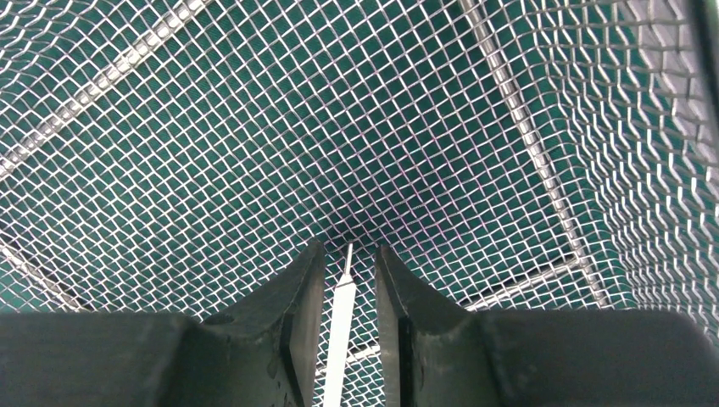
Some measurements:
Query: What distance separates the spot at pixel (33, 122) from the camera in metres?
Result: 0.134 m
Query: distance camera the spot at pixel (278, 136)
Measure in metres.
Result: 0.132 m
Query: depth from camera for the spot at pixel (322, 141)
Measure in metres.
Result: 0.132 m
